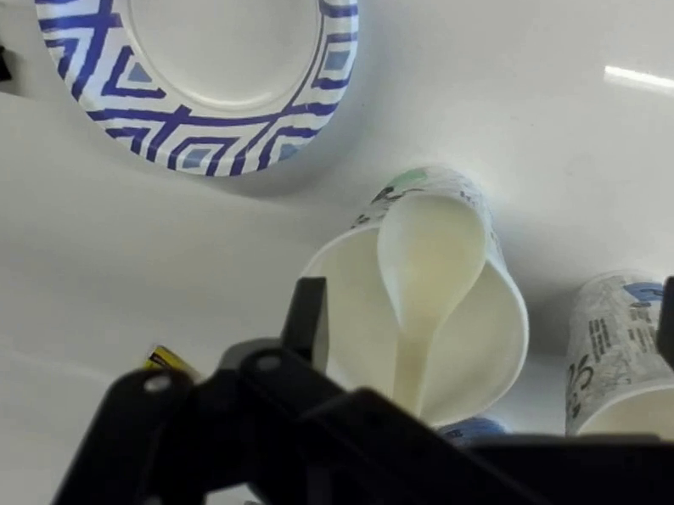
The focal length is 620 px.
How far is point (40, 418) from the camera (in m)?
0.438
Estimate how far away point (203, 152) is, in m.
0.302
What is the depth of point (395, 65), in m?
0.305
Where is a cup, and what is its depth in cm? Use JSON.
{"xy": [480, 343], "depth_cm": 24.7}
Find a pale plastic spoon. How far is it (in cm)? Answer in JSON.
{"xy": [431, 237], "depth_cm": 20.1}
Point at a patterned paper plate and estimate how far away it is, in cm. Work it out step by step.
Location: (197, 1)
Edge pixels: (46, 42), (356, 42)
Apparent size = 356 - 46 = 310 px
Physical size ≈ 14.4 cm
Distance = focal length * physical size / apparent size = 620 * 14.4 / 310 = 28.8 cm
